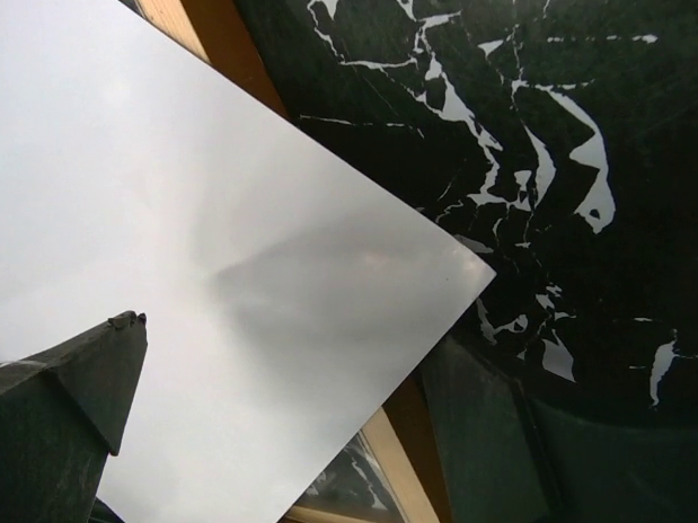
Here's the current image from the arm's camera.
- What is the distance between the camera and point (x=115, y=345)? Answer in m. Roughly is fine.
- 0.12 m
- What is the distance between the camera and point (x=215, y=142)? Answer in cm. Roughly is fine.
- 14 cm
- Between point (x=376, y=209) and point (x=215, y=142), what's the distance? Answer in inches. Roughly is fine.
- 2 in
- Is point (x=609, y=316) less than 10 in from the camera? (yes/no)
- Yes
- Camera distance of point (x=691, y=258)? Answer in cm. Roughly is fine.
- 11 cm
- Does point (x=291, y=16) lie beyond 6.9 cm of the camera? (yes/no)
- Yes
